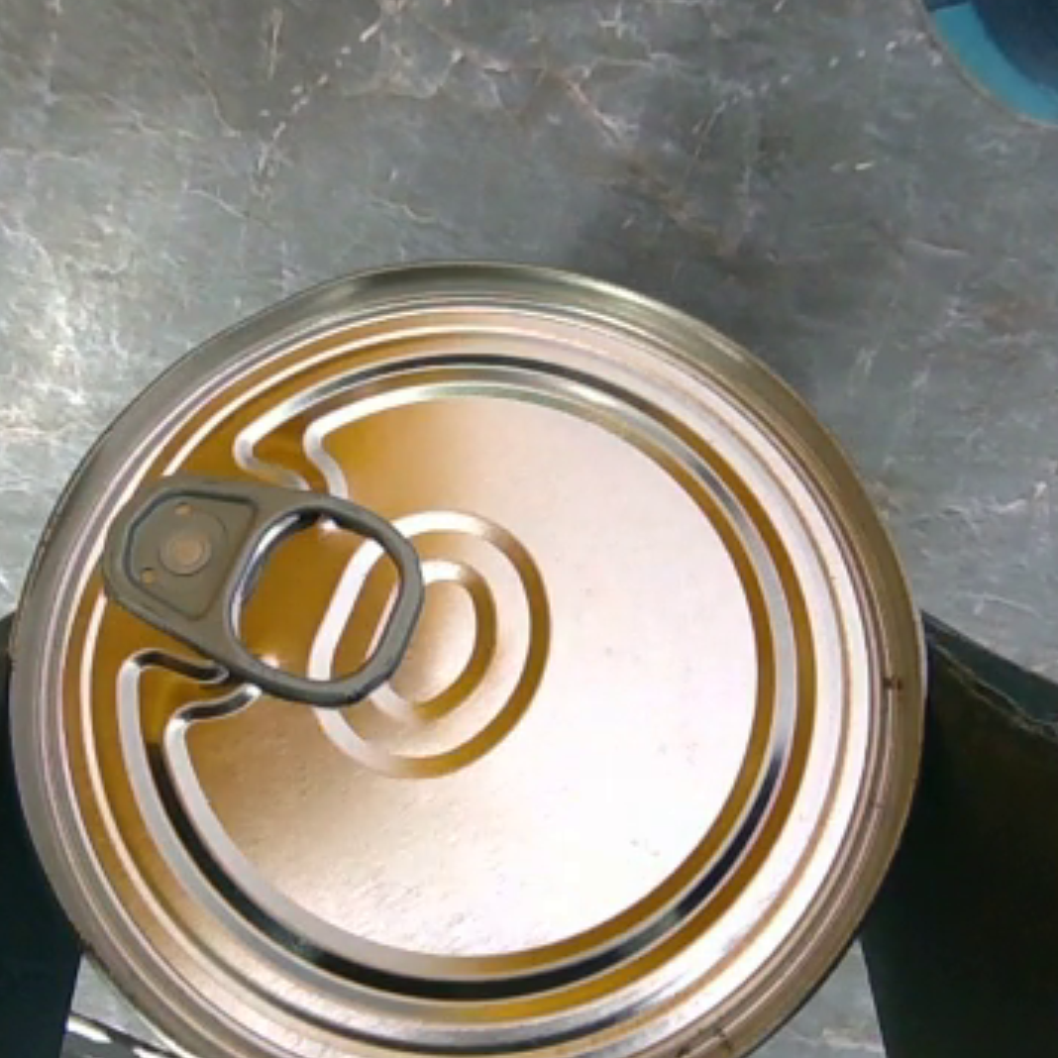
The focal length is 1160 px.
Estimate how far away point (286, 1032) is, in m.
0.097
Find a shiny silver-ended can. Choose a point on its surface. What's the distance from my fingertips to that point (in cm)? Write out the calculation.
Where the fingertips would meet: at (469, 604), depth ≈ 14.9 cm
Shiny silver-ended can: at (488, 899), depth ≈ 10.1 cm
Forward = object depth − fingertip depth = 10.1 − 14.9 = -4.8 cm
Right of the fingertips ≈ 0.2 cm
Down from the fingertips ≈ 2.0 cm
Total distance = √(forward² + right² + down²) = √((-4.8)² + 0.2² + 2.0²) = 5.2 cm
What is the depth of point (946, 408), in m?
0.235
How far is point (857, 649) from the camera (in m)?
0.107
